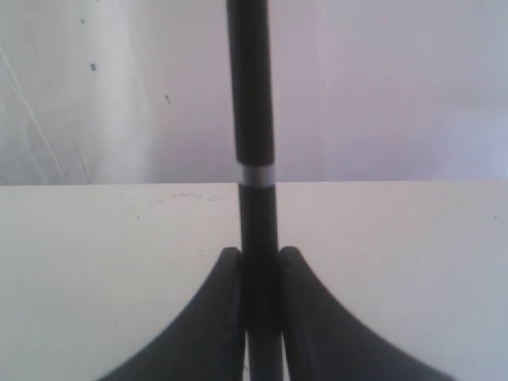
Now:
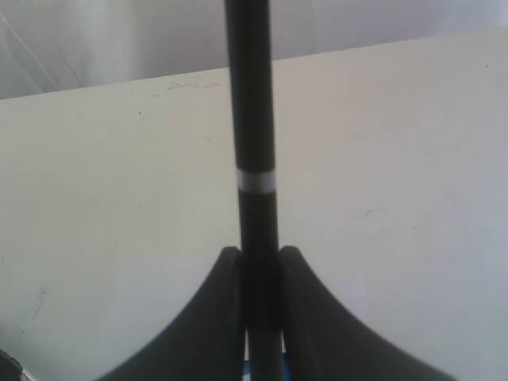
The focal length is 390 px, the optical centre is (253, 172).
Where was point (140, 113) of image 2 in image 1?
[138, 217]
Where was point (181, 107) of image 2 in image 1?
[181, 216]
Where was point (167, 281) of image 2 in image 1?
out of view
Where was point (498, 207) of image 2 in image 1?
out of view
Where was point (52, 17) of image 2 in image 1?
[76, 118]
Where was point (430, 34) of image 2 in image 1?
[435, 175]
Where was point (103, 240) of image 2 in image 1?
[66, 358]
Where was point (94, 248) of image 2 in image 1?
[54, 367]
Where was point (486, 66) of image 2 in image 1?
[493, 215]
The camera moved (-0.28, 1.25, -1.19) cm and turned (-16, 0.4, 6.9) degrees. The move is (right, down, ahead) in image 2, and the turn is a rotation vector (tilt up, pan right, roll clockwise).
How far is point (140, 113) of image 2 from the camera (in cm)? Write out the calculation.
Same point in image 1: (138, 217)
Lens distortion: small
With the camera's turn undone = (138, 217) rotated by (16, -0.4, -6.9) degrees = (134, 121)
Shift in y = 121 - 113 = 8 px, too small to triangulate
Depth by eye ~ 50.6 cm
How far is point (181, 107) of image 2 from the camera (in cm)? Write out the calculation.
Same point in image 1: (181, 216)
Lens distortion: small
With the camera's turn undone = (181, 216) rotated by (16, -0.4, -6.9) degrees = (177, 115)
Shift in y = 115 - 107 = 8 px, too small to triangulate
Depth by eye ~ 49.5 cm
